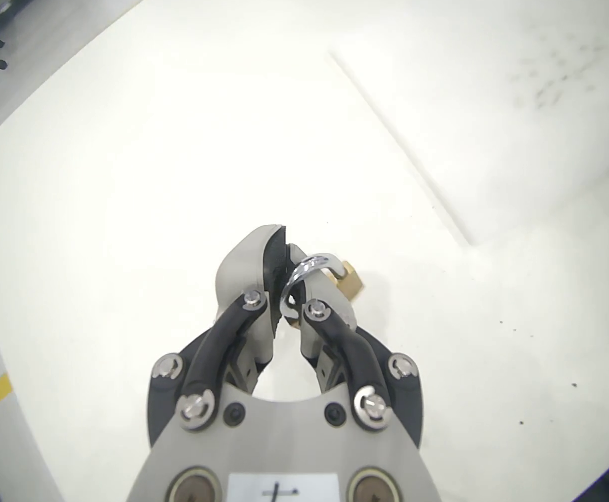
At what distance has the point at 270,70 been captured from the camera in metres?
0.20

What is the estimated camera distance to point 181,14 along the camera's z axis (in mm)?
220

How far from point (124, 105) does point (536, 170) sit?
0.35m

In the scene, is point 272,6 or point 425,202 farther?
point 272,6

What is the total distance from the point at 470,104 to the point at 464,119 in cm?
1.4

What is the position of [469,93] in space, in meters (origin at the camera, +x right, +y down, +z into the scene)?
(0.127, -0.121, 0.181)

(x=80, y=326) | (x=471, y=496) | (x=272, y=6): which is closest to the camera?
(x=471, y=496)

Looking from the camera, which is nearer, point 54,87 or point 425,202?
point 425,202

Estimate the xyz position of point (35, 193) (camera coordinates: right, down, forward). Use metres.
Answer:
(-0.270, -0.058, 0.207)

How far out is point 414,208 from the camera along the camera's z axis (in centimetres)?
17.5

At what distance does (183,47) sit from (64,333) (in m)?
0.29

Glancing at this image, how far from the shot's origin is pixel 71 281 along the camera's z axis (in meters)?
0.19

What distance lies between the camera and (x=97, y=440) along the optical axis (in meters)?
0.17

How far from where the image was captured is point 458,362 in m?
0.16

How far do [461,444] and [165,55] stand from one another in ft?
1.33

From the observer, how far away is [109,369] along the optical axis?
178 millimetres

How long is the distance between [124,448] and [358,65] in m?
0.36

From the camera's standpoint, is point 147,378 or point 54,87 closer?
point 147,378

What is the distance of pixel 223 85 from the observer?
0.665 ft

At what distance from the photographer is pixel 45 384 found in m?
0.18

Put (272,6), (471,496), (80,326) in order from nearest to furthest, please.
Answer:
1. (471,496)
2. (80,326)
3. (272,6)

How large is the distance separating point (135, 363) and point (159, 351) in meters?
0.02

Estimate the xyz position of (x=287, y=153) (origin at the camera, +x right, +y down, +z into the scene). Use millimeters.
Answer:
(-13, -77, 189)
